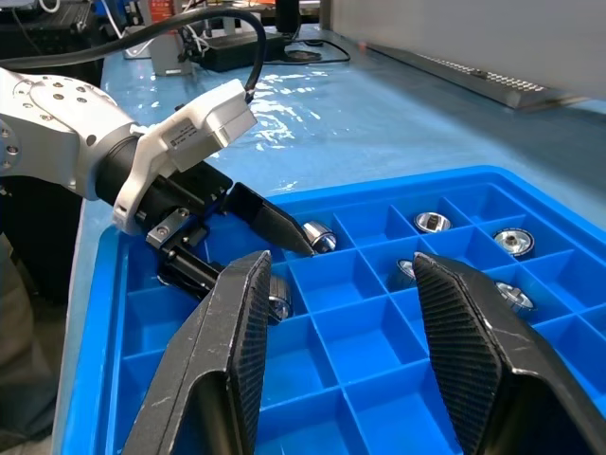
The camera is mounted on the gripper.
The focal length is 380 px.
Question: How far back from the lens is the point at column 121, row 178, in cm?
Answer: 22.9 cm

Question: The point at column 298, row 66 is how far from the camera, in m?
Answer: 0.848 m

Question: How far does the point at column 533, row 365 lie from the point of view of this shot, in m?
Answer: 0.061 m

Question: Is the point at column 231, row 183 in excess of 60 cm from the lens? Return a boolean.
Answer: false

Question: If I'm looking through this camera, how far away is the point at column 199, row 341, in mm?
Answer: 68 mm

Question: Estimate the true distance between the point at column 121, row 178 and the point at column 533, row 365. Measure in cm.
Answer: 22.8 cm

